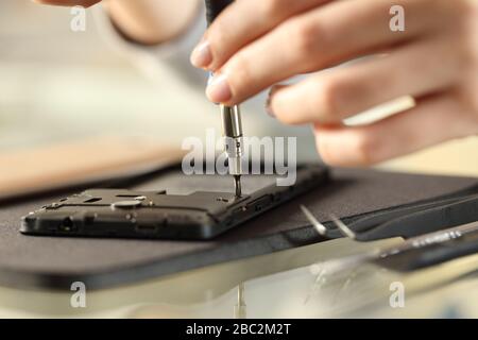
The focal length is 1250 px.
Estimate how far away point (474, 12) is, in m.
0.442
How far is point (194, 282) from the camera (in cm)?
42.2
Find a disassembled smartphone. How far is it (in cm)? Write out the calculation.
Location: (163, 210)
Opposite edges: (22, 225), (326, 179)
Size in the image = sqrt((326 - 22)^2 + (225 - 179)^2) = 307 px
Physical size ≈ 11.0 cm
Distance = focal length * physical size / size in the image = 1250 * 11.0 / 307 = 44.8 cm
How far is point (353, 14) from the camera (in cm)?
43.6
